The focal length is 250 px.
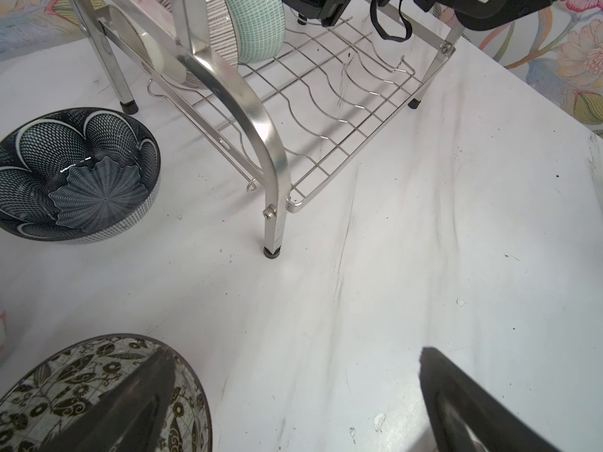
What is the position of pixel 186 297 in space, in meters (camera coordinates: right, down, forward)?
(-0.101, 0.058, 0.222)

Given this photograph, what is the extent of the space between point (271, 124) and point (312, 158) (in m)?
0.18

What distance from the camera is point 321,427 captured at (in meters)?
0.20

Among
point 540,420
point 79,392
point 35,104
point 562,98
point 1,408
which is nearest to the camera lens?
point 1,408

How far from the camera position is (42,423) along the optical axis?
0.501 feet

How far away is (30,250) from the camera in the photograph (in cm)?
21.4

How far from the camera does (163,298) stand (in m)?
0.22

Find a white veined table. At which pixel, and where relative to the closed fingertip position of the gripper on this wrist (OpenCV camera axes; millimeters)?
[449, 234], offset (175, -39, 205)

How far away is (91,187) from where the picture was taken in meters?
0.23

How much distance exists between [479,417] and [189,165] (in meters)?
0.29

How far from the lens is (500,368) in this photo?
0.814ft

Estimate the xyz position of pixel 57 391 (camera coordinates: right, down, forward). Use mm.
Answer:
(-149, 94, 155)

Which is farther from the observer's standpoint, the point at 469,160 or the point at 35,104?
the point at 469,160

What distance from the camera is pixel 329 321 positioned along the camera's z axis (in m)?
0.24

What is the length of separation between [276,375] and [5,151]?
10.36 inches

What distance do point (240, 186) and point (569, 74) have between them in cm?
64.4

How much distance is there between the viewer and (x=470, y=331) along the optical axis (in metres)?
0.26

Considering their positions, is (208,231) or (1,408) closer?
(1,408)
